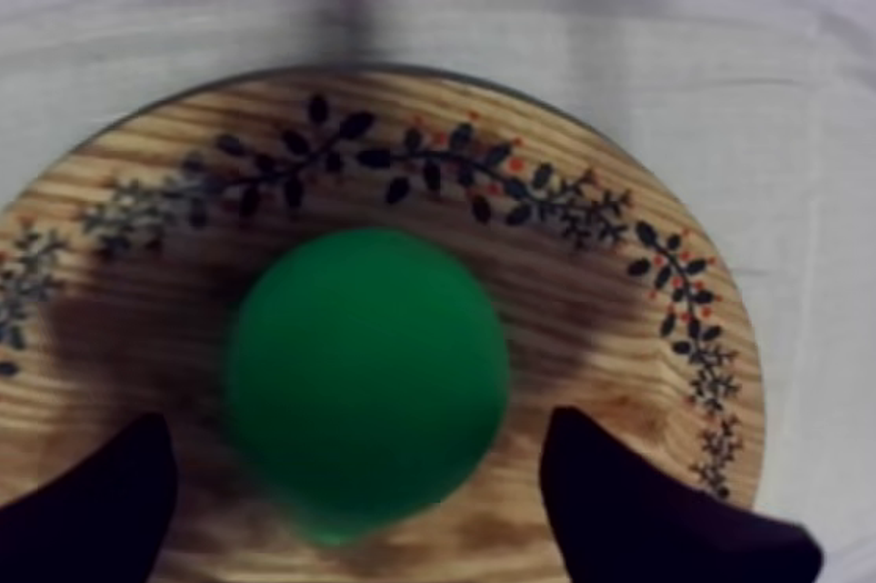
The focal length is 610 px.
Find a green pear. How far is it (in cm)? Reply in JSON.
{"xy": [364, 377], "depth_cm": 11.2}
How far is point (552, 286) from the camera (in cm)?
16.5
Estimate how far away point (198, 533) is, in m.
0.18
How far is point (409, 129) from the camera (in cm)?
14.6
